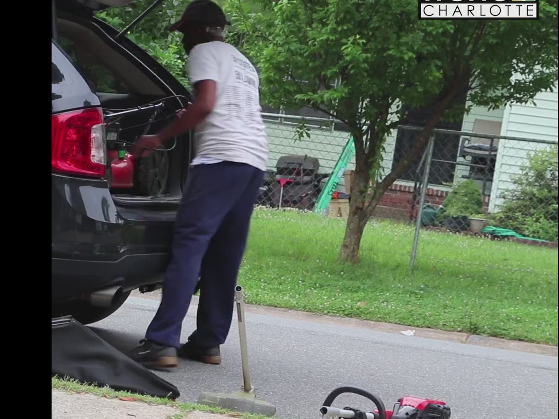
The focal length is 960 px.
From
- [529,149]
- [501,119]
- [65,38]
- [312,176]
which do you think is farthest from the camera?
[501,119]

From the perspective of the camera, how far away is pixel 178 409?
149 inches

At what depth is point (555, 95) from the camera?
17357 mm

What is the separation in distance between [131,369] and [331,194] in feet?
32.6

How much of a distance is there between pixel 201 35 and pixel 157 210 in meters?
0.95

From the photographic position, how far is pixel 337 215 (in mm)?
14107

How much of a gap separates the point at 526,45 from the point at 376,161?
1.94 metres

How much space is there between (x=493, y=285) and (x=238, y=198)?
17.7 ft

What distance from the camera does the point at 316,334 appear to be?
667 centimetres

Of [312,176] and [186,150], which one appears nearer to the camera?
[186,150]

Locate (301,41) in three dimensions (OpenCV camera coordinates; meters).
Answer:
(0.22, -1.64, 9.31)

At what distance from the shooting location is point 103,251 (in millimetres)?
4286

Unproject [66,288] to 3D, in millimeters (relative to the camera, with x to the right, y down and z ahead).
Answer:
(-931, 346, 4197)

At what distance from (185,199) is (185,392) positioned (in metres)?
0.97

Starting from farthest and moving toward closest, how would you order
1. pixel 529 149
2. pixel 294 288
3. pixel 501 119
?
1. pixel 501 119
2. pixel 529 149
3. pixel 294 288

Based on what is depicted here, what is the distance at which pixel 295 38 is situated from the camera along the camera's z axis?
30.4 ft

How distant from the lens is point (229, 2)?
9.86 meters

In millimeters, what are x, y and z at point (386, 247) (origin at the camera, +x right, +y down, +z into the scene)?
(1198, 422, 10647)

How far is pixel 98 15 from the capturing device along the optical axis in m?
8.82

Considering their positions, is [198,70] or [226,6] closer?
[198,70]

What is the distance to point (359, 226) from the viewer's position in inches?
396

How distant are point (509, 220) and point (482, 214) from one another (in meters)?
0.35

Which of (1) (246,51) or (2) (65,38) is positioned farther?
(1) (246,51)
